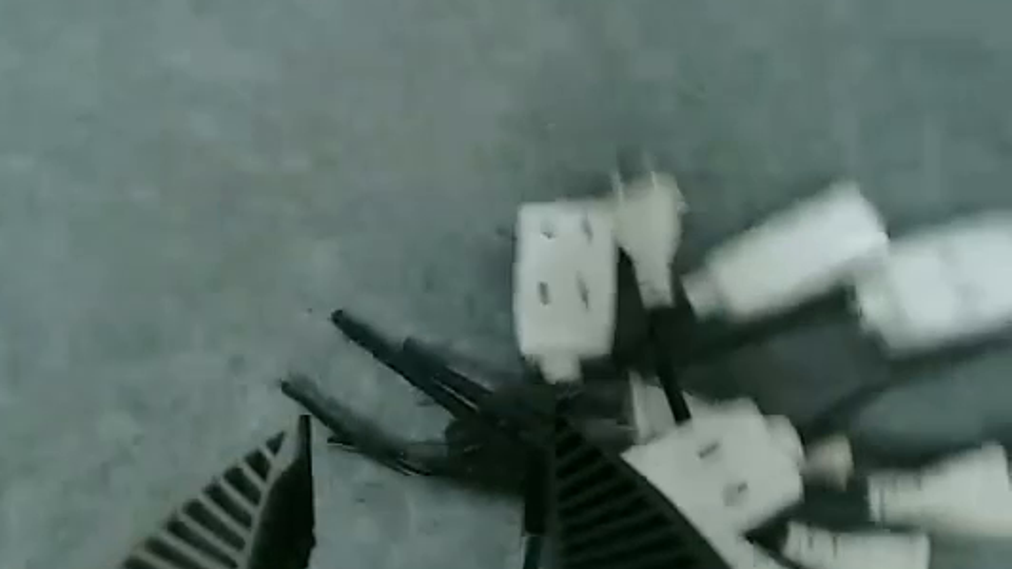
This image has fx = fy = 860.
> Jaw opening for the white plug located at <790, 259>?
approximately 2.6cm
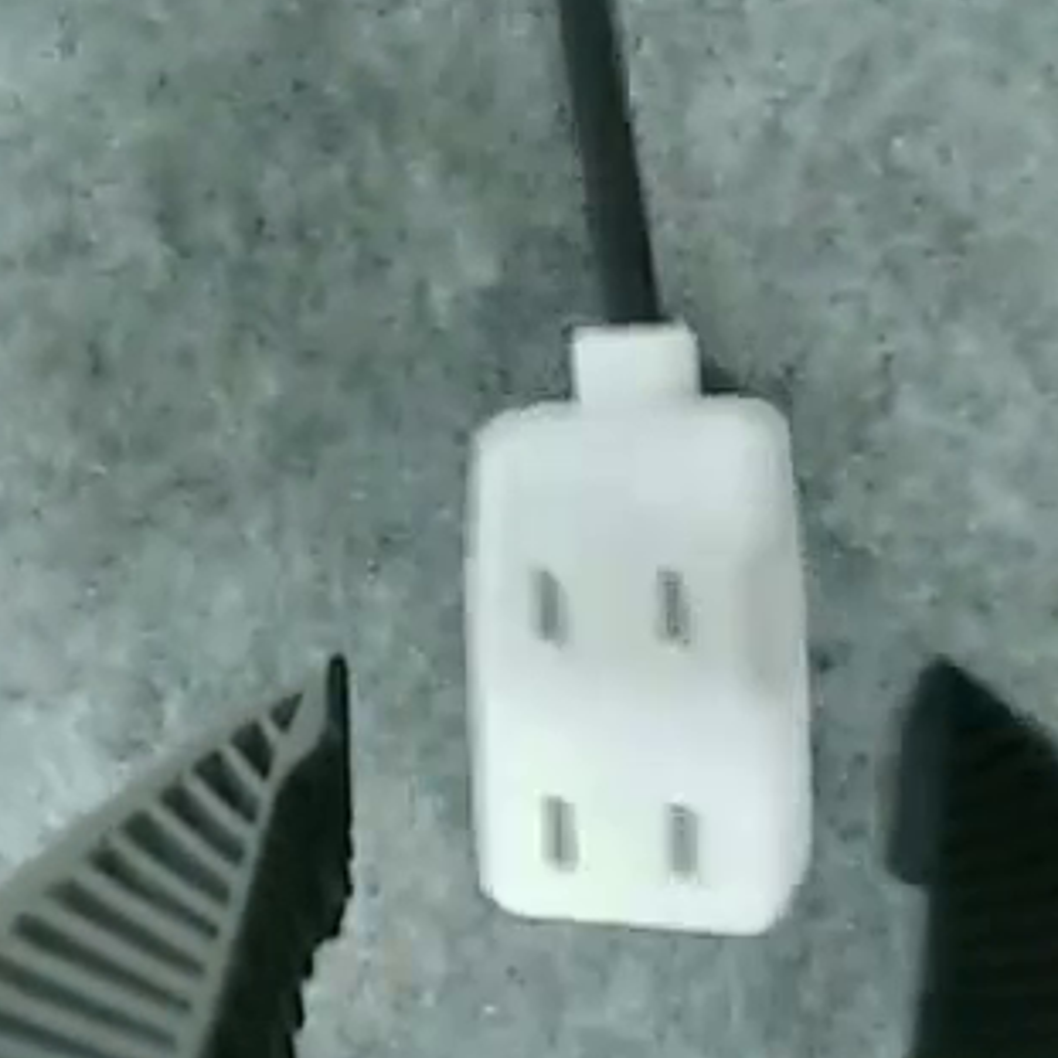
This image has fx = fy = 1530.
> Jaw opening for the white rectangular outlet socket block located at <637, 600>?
approximately 3.2cm
